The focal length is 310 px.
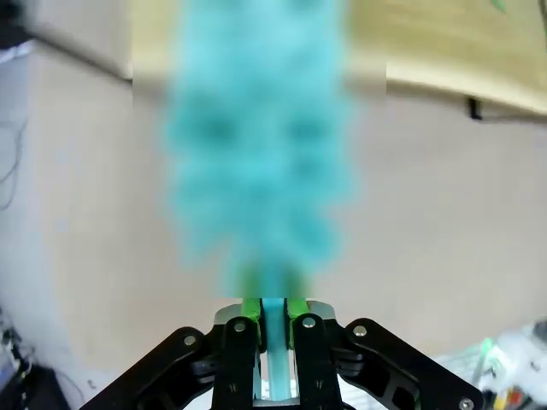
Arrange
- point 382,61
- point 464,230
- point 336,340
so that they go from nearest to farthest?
point 336,340, point 382,61, point 464,230

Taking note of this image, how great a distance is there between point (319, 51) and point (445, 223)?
39.4 centimetres

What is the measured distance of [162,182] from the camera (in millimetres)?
352

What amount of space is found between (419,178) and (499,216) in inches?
7.29

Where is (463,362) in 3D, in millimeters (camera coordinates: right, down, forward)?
(512, 414, 656)

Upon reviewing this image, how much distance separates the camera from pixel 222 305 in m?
0.39

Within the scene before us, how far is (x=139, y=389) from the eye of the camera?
0.08m

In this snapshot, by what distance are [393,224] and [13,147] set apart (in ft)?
1.84

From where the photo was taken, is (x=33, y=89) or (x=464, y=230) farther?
(x=464, y=230)

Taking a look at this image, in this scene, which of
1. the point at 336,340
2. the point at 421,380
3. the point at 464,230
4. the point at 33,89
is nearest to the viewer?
the point at 421,380

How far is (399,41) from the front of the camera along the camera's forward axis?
19.0 cm

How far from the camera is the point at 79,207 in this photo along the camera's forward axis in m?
0.35

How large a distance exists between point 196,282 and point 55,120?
28.2cm

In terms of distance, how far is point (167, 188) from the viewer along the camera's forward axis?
35.5cm

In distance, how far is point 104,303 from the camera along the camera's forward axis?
37.8 cm

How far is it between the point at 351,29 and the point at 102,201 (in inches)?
13.17

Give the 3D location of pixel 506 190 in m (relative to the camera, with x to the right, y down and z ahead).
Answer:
(0.380, -0.032, 0.407)

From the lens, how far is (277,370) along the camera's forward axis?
0.12 m

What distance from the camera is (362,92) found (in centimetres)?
35.3

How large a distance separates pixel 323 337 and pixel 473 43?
25.7 centimetres

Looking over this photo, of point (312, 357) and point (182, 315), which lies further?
point (182, 315)

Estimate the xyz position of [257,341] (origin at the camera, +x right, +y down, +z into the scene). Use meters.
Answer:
(-0.006, 0.047, 0.103)

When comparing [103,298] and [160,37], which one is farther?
[103,298]
